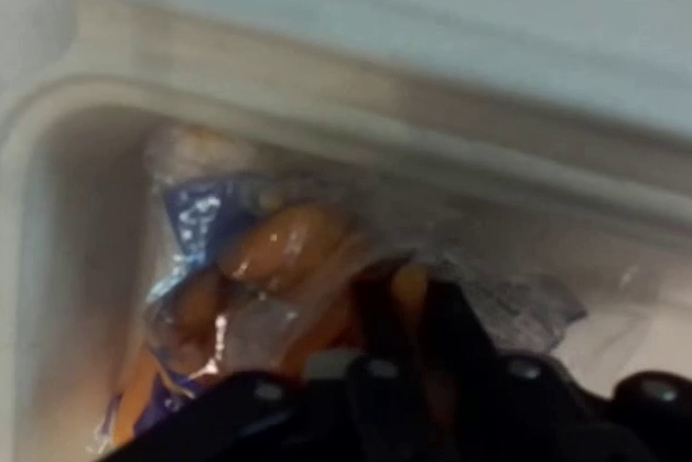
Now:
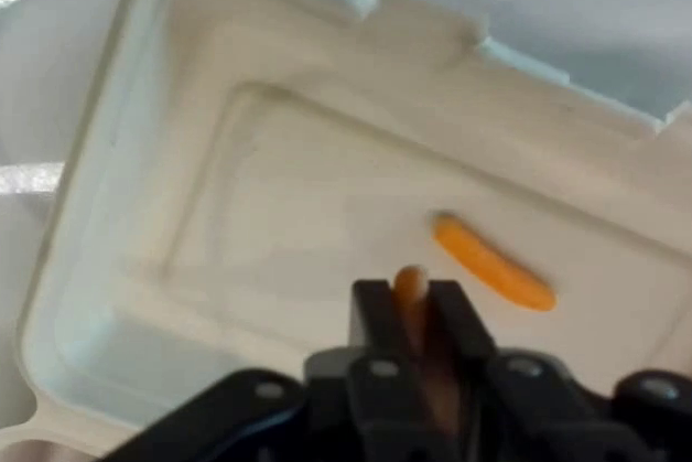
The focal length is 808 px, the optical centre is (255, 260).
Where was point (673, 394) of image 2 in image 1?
on the gripper
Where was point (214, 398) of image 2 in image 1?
on the gripper
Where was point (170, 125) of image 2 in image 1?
out of view
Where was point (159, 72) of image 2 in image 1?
out of view
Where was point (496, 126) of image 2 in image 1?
out of view
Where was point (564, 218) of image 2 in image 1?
out of view
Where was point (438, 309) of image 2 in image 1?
on the gripper
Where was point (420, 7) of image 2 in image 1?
out of view
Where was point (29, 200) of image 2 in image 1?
out of view
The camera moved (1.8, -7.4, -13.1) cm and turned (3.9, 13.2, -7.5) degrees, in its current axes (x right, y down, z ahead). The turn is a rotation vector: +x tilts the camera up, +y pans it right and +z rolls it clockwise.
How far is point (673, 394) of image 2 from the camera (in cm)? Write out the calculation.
In image 1: it moves with the camera, so can't triangulate
Depth by eye ≈ 11.8 cm
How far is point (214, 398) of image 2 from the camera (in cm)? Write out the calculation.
In image 1: it moves with the camera, so can't triangulate
Depth by eye ≈ 11.8 cm
